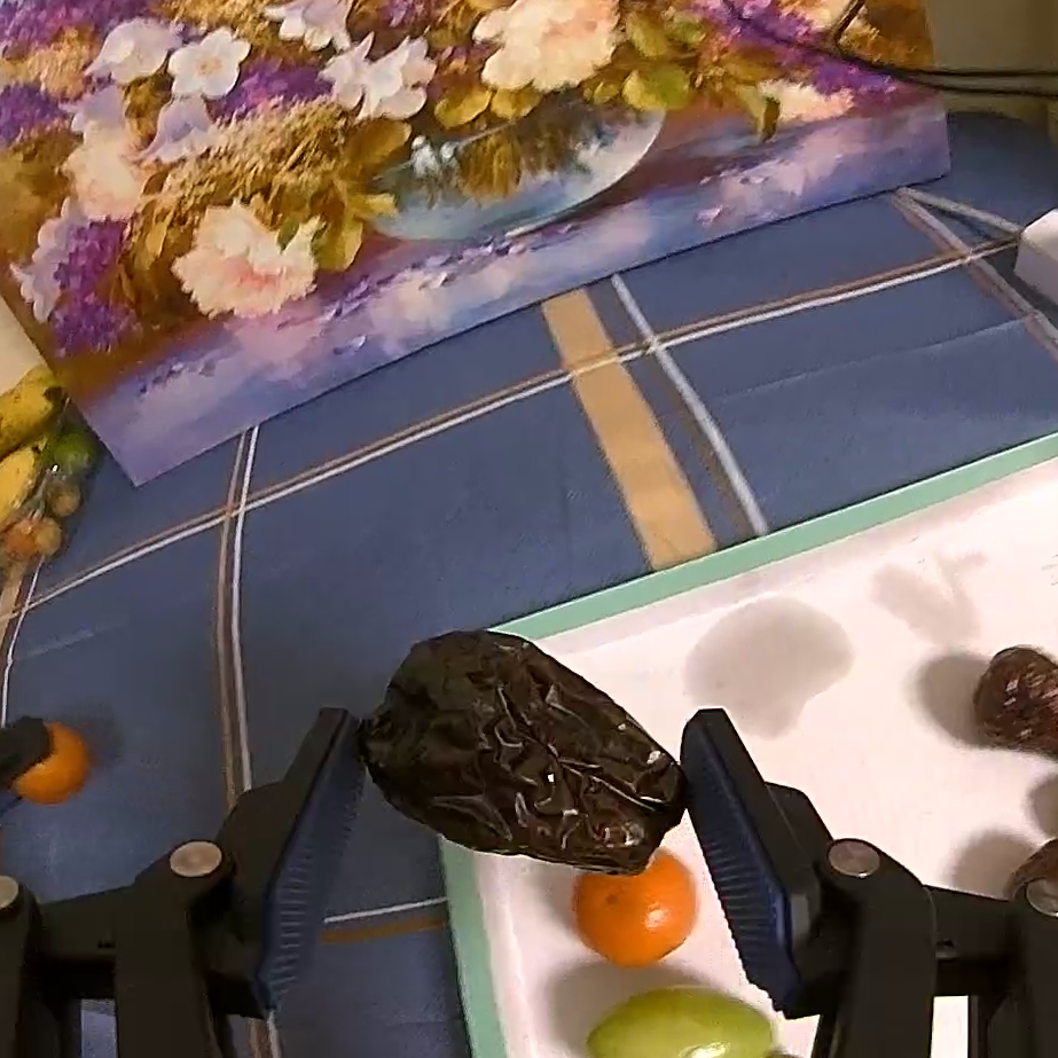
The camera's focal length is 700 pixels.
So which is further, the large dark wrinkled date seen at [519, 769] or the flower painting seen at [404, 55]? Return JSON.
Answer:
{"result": "flower painting"}
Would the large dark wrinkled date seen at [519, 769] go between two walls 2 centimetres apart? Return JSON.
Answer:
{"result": false}
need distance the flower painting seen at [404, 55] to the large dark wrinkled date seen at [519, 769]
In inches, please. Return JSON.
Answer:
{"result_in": 13.4}
